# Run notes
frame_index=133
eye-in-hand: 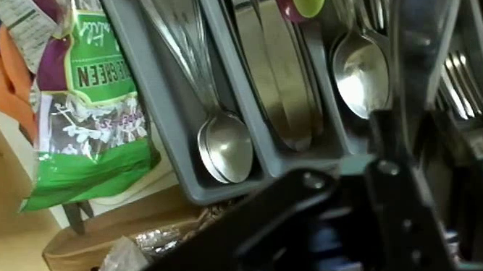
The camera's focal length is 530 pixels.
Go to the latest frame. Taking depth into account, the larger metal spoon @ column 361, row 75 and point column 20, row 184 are 0.301 m apart.
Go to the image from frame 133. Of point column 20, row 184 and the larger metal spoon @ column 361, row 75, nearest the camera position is the larger metal spoon @ column 361, row 75.
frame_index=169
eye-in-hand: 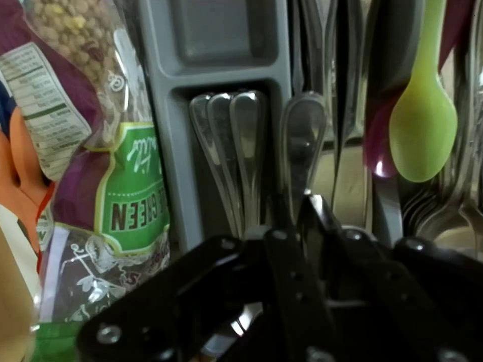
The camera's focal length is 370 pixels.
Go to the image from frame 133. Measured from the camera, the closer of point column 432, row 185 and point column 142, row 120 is point column 432, row 185.
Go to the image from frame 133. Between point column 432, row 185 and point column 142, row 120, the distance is 0.296 m.
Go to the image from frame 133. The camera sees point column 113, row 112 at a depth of 0.377 m.
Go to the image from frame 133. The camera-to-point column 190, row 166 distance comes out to 0.433 m.
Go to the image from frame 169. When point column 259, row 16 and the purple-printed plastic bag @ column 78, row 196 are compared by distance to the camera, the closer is the purple-printed plastic bag @ column 78, row 196.
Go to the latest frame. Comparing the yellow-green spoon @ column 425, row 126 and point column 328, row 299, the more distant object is the yellow-green spoon @ column 425, row 126.
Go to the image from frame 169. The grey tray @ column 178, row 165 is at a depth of 0.214 m.
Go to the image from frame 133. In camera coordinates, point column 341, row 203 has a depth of 0.121 m.
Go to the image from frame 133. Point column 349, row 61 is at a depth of 0.384 m.
